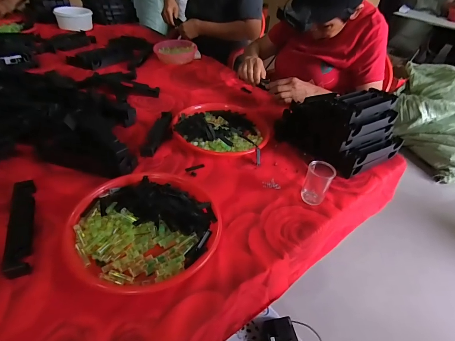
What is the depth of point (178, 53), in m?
1.16
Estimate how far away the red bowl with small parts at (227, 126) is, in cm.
77.0
